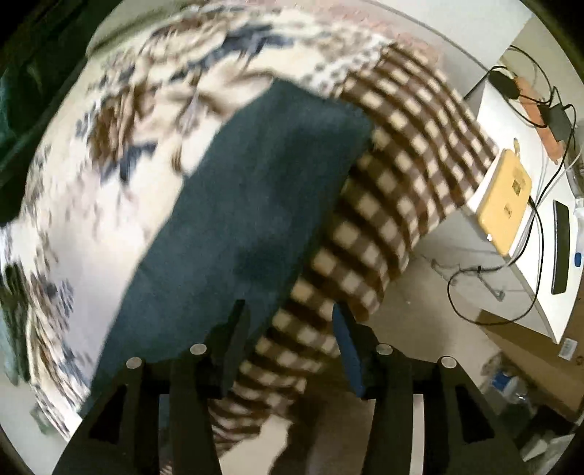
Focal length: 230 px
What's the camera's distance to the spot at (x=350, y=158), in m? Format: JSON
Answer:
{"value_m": 0.172}
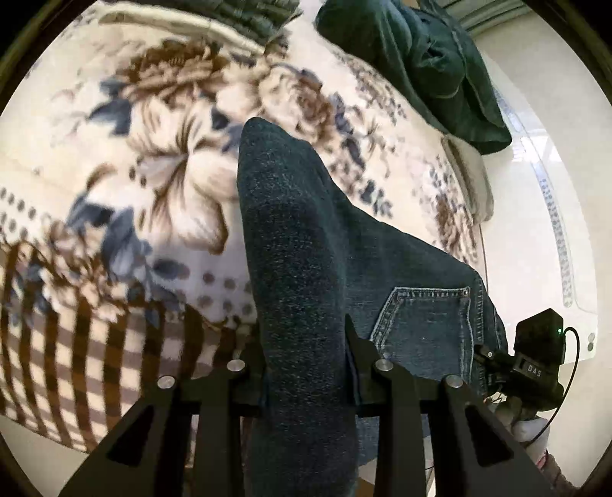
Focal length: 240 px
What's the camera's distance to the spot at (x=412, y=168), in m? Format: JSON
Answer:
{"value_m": 0.402}
